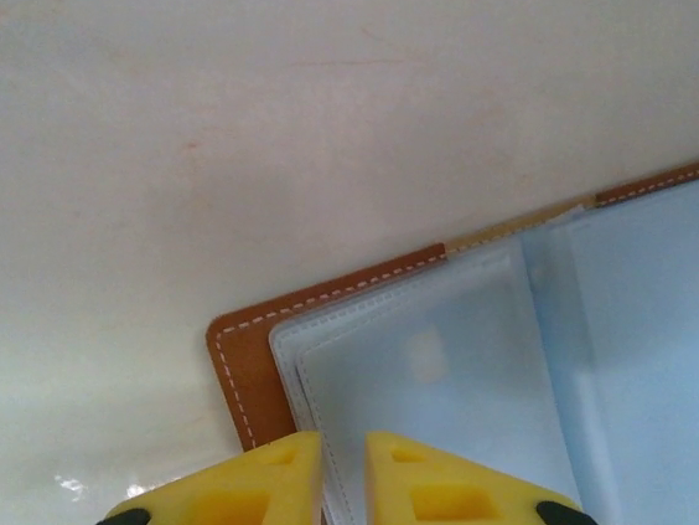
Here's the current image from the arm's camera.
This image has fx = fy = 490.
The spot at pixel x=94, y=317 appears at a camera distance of 10.1 centimetres.
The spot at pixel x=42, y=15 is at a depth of 9.4 centimetres.
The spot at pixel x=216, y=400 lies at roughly 10.9 centimetres from the camera.
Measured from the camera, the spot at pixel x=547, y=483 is 12.9 centimetres away.
